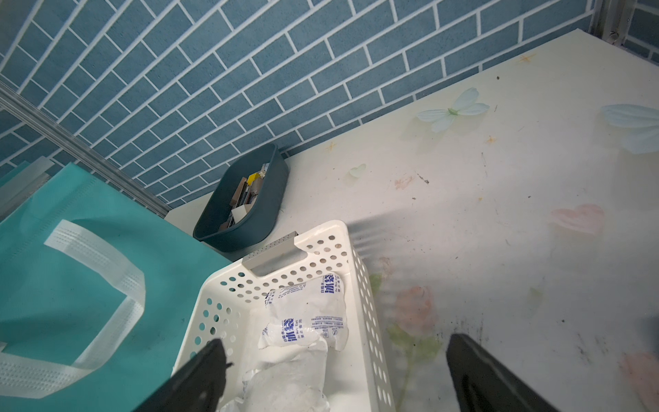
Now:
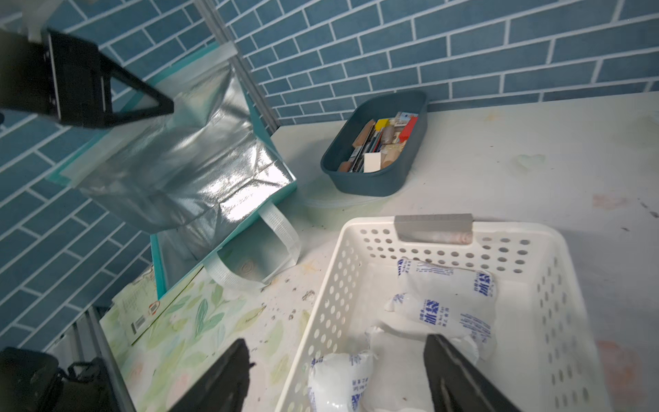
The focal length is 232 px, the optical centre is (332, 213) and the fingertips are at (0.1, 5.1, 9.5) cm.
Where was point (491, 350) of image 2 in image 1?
[344, 339]
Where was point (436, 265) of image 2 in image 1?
[295, 284]
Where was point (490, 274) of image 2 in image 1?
[334, 273]
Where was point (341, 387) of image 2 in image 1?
out of view
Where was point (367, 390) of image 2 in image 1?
out of view
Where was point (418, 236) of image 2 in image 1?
[270, 266]
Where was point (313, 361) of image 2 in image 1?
out of view
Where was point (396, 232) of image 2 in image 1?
[249, 271]
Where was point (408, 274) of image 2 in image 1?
[271, 304]
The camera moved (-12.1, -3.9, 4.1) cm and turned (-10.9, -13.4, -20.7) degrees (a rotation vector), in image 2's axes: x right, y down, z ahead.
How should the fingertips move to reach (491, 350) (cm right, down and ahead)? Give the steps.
Match in image 1: (344, 339)
Lens distortion: small
Without the rotation = (344, 339) rotated by (10.9, 13.4, 20.7) degrees = (360, 295)
Disparity in x = 360 - 491 = -131 px
Pixels from centre = 360 - 332 = 28 px
Depth = (focal length × move right - pixels from centre × move ahead) / disparity = (232 × (-12.1) - 28 × 4.1) / (-131) = (-2807.2 - 114.8) / (-131) = -2922 / (-131) = 22.3 cm
Right of the camera ≈ 15.3 cm
Down from the camera ≈ 12.3 cm
Offset = (right, down, depth) - fingertips = (15.3, 12.3, 22.3) - (0.1, 5.1, 9.5) = (15.2, 7.2, 12.8) cm
Is that point where the fingertips would close? no
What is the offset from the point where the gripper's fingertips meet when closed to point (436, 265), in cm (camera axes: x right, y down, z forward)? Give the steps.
Match in image 1: (295, 284)
Lens distortion: small
Without the rotation = (295, 284) rotated by (10.9, 13.4, 20.7) degrees = (335, 231)
Disparity in x = 335 - 436 = -101 px
Pixels from centre = 335 - 332 = 3 px
Depth = (focal length × move right - pixels from centre × move ahead) / disparity = (232 × (-12.1) - 3 × 4.1) / (-101) = (-2807.2 - 12.3) / (-101) = -2819.5 / (-101) = 27.9 cm
Right of the camera ≈ 12.5 cm
Down from the camera ≈ 5.8 cm
Offset = (right, down, depth) - fingertips = (12.5, 5.8, 27.9) - (0.1, 5.1, 9.5) = (12.4, 0.7, 18.4) cm
Is that point where the fingertips would close? no
